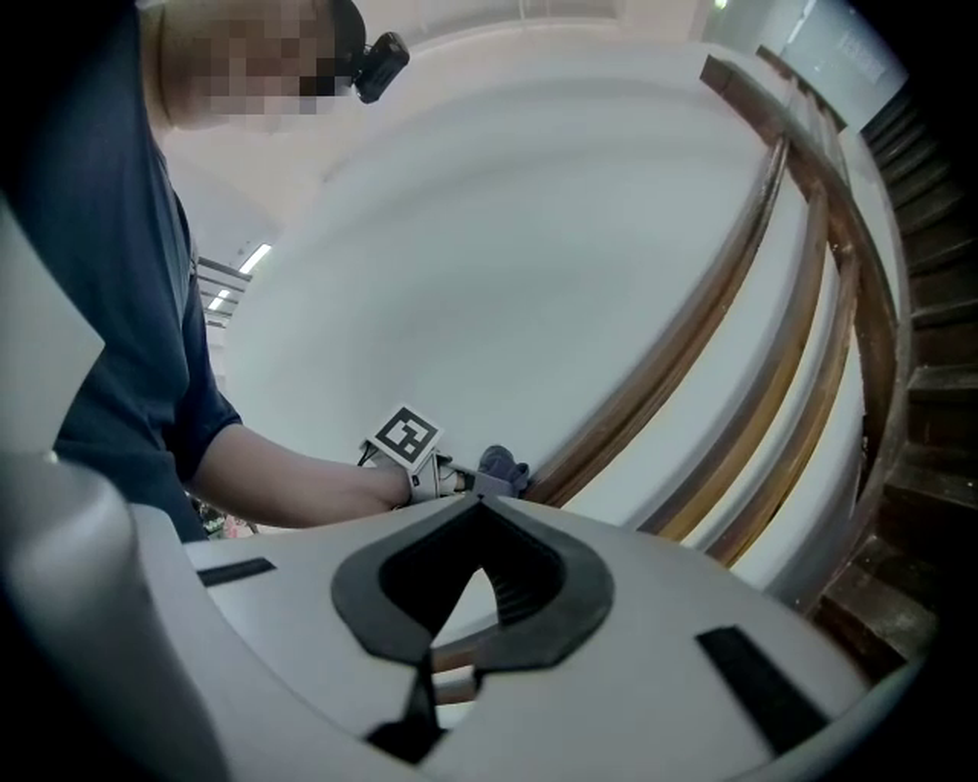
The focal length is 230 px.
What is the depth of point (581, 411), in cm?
37.1
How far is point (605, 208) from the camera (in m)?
0.359
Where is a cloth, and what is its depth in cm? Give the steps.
Position in the image: (497, 463)
Edge pixels: (483, 453), (528, 482)
Size in the image = sqrt((528 - 483)^2 + (482 - 453)^2) = 54 px
True size: about 7.6 cm
Depth = focal length * true size / size in the image = 230 * 7.6 / 54 = 32.4 cm
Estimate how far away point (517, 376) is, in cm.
39.1
